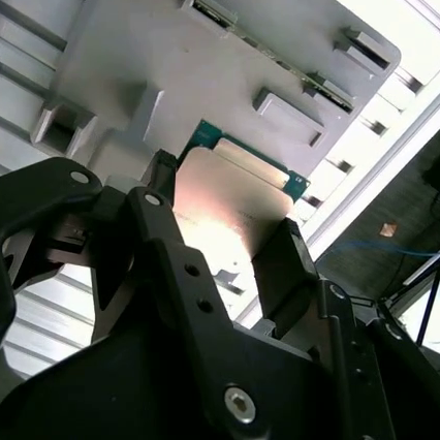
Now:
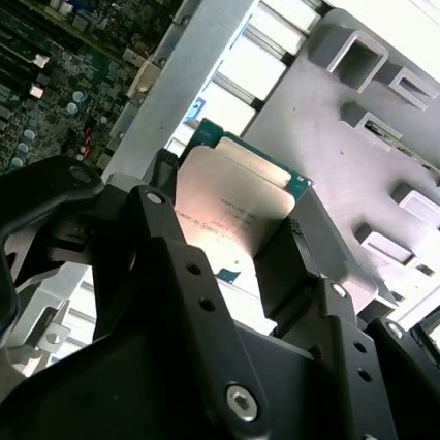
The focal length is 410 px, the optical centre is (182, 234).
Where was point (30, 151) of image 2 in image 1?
out of view
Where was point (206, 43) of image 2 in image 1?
out of view
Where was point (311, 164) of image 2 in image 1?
[153, 67]
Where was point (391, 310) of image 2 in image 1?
hidden
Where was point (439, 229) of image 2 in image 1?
[308, 145]
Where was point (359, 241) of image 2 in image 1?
hidden
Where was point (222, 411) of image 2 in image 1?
on the gripper
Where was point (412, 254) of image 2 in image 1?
hidden
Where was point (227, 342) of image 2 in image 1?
on the gripper
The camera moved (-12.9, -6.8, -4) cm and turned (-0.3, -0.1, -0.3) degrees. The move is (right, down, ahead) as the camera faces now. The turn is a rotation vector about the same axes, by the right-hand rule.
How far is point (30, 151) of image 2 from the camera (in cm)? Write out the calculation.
Match in image 1: out of view, so can't triangulate
Depth by eye ~ 32.3 cm
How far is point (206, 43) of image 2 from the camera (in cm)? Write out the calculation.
Match in image 1: out of view, so can't triangulate
Depth by eye ~ 14.6 cm
